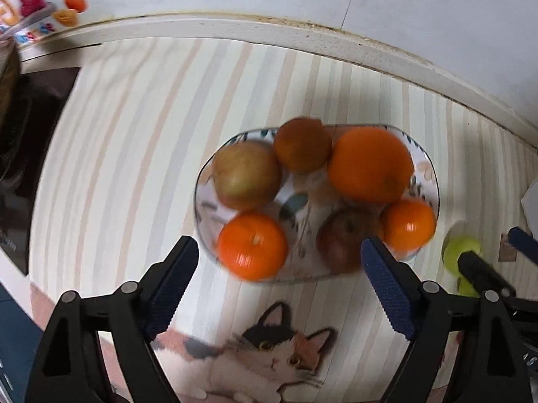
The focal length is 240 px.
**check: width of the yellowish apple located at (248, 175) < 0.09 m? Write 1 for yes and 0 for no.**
1

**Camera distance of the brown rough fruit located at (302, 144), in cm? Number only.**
20.7

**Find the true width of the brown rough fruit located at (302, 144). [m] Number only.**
0.052

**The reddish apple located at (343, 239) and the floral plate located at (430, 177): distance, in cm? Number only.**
15.1

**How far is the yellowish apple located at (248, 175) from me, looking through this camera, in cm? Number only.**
19.7

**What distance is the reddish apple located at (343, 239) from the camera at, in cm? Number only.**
19.1

